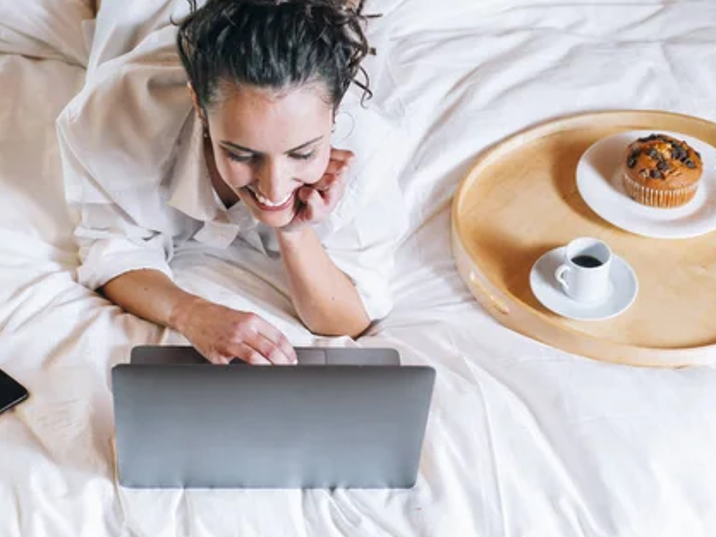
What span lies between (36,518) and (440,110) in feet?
3.00

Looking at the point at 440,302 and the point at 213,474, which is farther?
the point at 440,302

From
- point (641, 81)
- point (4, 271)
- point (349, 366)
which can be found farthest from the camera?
point (641, 81)

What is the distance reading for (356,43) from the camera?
52.1 inches

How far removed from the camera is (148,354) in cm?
120

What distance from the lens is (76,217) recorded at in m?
1.61

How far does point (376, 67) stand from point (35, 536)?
929 millimetres

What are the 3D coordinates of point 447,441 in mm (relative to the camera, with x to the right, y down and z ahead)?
(105, 204, 1321)

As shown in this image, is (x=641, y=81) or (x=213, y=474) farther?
(x=641, y=81)

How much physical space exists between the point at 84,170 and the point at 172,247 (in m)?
0.18

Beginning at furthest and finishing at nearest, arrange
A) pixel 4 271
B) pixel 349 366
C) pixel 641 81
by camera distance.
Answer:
pixel 641 81 → pixel 4 271 → pixel 349 366

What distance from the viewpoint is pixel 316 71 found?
128 centimetres

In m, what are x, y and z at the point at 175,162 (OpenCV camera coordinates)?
(-0.25, -0.15, 1.56)

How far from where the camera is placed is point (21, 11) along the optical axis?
1.90 metres

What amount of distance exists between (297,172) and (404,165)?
0.39 meters

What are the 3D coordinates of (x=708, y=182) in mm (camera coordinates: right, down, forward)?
(526, -129, 1695)

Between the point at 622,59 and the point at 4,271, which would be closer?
the point at 4,271

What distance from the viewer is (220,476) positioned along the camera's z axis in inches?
49.2

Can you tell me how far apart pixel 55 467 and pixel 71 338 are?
0.22m

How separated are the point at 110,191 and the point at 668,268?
78 cm

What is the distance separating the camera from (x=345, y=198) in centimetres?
152

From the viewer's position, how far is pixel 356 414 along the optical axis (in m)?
1.20

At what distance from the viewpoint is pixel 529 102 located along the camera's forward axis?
180 cm
